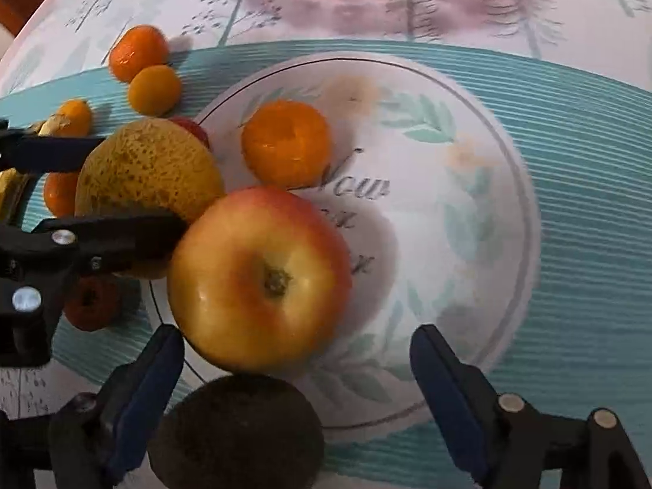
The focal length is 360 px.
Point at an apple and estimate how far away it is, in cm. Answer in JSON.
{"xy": [261, 272], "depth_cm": 10.7}
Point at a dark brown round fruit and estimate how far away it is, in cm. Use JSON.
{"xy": [241, 447], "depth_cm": 9.5}
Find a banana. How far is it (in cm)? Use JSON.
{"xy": [8, 186], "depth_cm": 21.3}
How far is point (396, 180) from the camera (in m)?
0.162
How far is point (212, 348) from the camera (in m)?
0.103
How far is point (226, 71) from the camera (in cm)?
21.2
